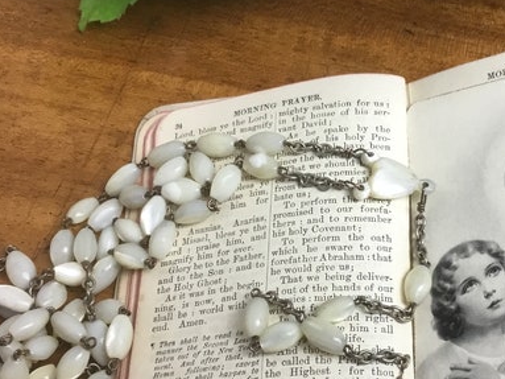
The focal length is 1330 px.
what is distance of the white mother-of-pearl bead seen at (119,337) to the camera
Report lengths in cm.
31 centimeters

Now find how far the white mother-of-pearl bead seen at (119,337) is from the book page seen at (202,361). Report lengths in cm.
2 centimeters

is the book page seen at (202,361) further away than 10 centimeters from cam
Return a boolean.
true

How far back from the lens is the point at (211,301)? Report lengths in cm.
31 centimeters

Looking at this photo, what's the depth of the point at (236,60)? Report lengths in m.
0.36 meters

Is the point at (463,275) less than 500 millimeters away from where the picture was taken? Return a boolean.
true

